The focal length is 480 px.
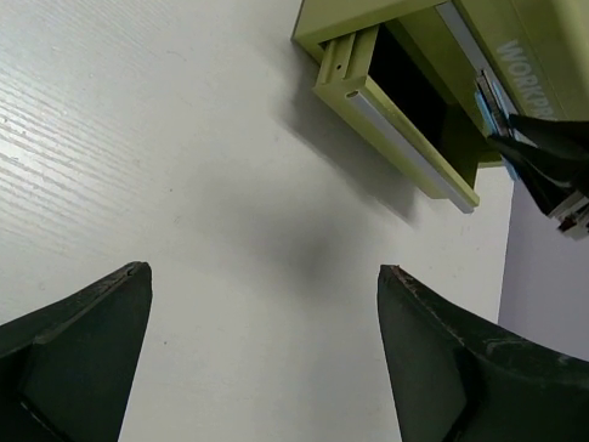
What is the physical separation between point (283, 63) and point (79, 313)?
354 mm

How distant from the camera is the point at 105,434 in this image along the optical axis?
111 millimetres

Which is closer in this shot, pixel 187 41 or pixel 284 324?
pixel 187 41

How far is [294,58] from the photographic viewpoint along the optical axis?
0.424 metres

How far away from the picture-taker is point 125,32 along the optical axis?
303 mm

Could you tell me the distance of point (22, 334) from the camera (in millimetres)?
86

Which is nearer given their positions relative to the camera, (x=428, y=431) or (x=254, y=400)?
(x=428, y=431)

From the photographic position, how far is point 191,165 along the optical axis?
34.1cm

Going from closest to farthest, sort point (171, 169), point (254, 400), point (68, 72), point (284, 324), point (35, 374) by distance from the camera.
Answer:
point (35, 374), point (68, 72), point (171, 169), point (254, 400), point (284, 324)

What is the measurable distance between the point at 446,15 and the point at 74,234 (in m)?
0.299

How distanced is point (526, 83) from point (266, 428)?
1.184 ft

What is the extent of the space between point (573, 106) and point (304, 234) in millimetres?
259

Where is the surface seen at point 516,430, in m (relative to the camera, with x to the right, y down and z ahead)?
(0.029, 0.027, 0.062)

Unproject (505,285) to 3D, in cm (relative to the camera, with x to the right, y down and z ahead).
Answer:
(37.6, 11.6, 85.7)

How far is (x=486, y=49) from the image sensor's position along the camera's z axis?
1.244 ft

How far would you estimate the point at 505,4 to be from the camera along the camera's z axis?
329 mm

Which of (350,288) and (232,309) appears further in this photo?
(350,288)

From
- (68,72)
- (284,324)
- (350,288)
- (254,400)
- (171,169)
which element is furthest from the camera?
(350,288)

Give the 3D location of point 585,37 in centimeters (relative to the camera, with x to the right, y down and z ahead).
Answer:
(21.8, -13.7, 36.0)

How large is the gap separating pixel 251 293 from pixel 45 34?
0.230 meters

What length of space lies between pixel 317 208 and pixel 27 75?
0.263 metres

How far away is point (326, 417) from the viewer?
17.92 inches

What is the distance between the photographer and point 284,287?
413mm
